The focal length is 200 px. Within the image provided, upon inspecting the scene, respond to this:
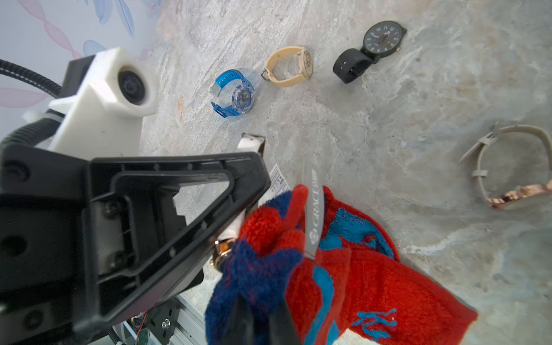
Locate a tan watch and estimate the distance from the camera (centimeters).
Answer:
(290, 68), 30.0 centimeters

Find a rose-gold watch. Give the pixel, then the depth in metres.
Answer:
(220,250), 0.088 metres

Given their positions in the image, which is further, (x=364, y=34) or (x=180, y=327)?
(x=180, y=327)

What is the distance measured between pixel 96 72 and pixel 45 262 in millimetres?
95

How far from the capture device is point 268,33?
329 millimetres

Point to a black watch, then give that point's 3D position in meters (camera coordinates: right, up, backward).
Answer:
[379,40], at (0.119, 0.142, -0.237)

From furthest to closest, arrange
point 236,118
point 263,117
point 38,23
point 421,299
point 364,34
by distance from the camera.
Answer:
point 38,23, point 236,118, point 263,117, point 364,34, point 421,299

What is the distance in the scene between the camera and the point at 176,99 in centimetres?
42.2

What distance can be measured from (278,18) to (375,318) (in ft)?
1.302

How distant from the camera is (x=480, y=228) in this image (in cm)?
18.5

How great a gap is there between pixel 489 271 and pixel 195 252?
24.0cm

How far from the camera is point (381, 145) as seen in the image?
0.753ft

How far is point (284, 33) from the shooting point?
0.314m

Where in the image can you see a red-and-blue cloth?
(348, 272)

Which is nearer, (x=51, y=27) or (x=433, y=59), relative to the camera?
(x=433, y=59)

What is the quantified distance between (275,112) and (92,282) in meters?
0.268

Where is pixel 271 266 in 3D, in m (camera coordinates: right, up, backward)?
(-0.002, -0.032, -0.072)

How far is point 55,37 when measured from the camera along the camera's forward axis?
1.358 ft

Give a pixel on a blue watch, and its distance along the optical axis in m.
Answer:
[238, 93], 0.294 m

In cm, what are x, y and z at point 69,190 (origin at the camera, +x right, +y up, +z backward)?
(-8.6, -0.7, -7.8)

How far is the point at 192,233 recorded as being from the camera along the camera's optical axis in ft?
0.265

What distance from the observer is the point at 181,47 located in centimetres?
44.3
